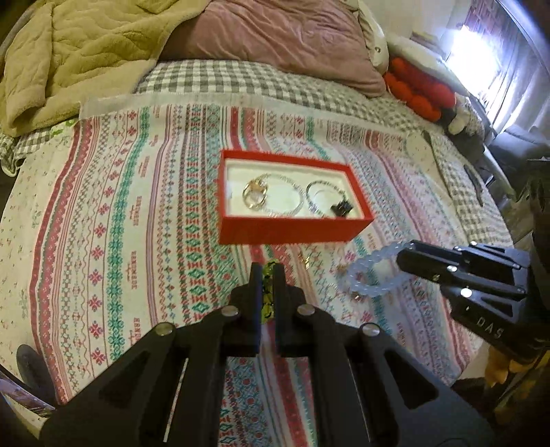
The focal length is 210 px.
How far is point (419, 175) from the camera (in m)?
0.43
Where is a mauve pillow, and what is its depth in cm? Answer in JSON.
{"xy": [312, 37], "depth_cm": 48.9}
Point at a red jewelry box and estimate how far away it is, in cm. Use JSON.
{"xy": [239, 230], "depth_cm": 20.5}
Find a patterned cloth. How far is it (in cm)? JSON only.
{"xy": [119, 252], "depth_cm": 18.7}
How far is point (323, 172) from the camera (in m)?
0.28
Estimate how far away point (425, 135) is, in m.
0.51
